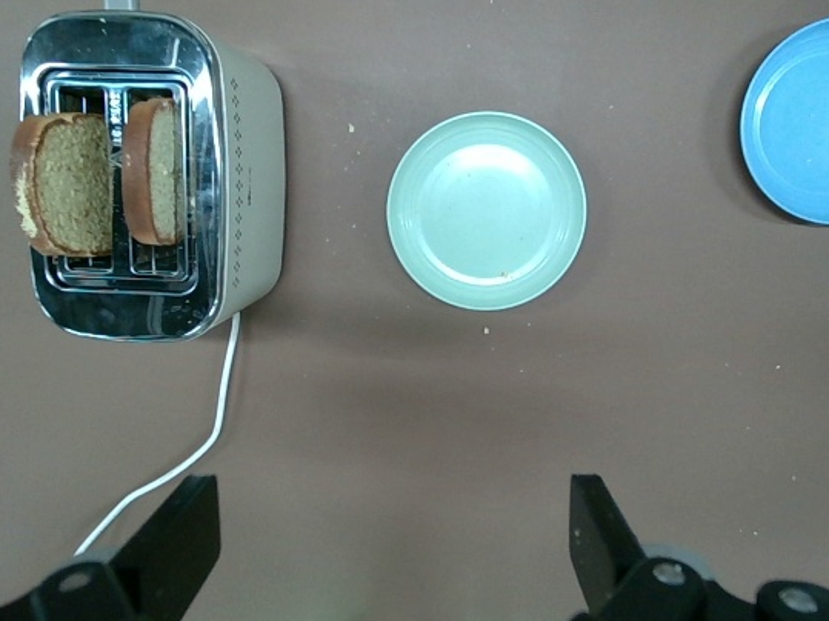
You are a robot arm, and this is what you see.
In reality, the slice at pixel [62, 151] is 7.3 cm wide.
